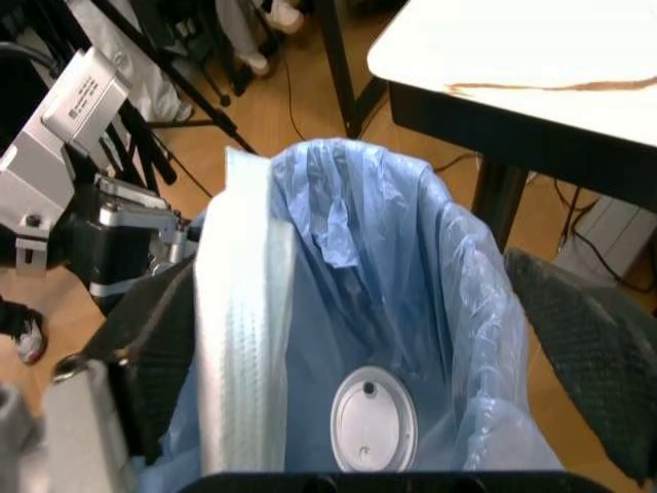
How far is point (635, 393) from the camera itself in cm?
6.8

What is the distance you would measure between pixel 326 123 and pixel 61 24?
3.540 ft

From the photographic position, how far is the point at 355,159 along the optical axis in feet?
0.693

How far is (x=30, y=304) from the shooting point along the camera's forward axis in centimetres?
158.0

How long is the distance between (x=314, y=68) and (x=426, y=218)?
181.0 cm

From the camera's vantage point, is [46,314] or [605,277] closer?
[605,277]

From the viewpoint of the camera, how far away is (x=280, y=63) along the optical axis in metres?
1.980

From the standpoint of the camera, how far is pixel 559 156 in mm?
209

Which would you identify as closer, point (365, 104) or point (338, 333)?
point (338, 333)

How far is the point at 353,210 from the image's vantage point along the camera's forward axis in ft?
0.762

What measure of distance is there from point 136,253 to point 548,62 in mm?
266

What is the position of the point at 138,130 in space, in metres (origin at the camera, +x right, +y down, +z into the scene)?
(-0.429, -0.200, 0.753)

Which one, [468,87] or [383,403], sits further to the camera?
[383,403]

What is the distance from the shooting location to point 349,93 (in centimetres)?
133.9

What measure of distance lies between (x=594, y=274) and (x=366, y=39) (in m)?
1.418

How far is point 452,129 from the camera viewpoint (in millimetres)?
262

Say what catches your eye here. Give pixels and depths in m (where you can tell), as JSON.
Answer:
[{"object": "white tissue", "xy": [238, 329]}, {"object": "white lid", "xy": [374, 419], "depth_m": 0.318}]

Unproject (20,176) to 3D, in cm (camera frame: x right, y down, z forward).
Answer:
(-15.0, -2.6, 16.1)
